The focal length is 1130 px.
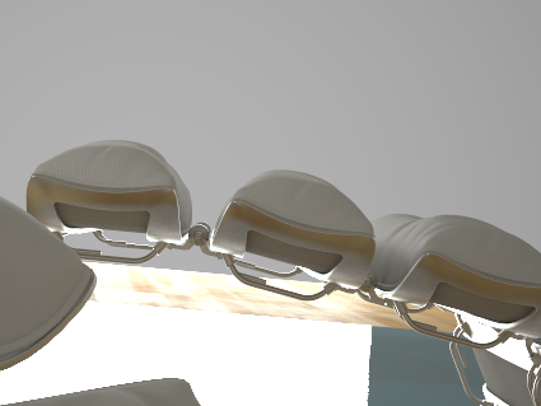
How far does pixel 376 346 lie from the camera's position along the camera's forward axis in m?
3.64

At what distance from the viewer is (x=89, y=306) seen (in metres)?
4.01

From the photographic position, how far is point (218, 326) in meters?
3.76

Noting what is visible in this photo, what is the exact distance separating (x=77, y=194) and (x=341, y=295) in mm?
5131

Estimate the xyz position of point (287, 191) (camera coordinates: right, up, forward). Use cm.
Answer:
(1, 1, 93)

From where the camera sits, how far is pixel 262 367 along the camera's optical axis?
2.87 m

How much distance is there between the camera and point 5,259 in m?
0.50

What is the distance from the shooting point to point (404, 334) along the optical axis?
417cm

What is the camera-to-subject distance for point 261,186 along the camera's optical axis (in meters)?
0.94

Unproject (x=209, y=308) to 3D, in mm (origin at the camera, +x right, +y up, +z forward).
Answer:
(-240, -412, 4412)

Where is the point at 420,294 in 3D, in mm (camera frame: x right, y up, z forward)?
(124, -76, 961)

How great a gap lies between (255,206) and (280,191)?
3cm

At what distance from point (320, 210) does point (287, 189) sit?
0.03 m

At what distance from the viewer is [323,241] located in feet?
3.02

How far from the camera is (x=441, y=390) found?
2.80m

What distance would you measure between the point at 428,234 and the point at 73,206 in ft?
0.99
